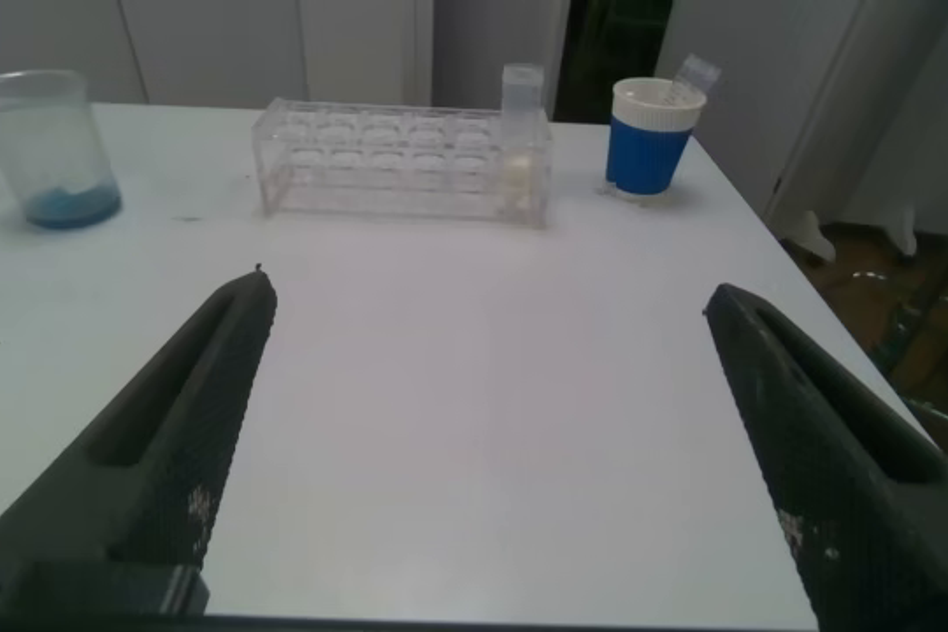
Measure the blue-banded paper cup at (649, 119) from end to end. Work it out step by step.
Physical span ≈ 10.3 cm
Endpoints: (622, 189), (665, 80)
Span in pixels = sqrt((665 - 622)^2 + (189 - 80)^2) = 117 px
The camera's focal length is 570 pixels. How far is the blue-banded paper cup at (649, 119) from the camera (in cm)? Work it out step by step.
Depth = focal length * physical span / span in pixels = 570 * 10.3 / 117 = 50.2 cm
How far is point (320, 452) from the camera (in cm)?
30.1
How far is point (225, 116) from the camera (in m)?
0.648
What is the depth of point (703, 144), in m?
1.548
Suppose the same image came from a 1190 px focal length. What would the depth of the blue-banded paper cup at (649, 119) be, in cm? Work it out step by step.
Depth = focal length * physical span / span in pixels = 1190 * 10.3 / 117 = 104.8 cm
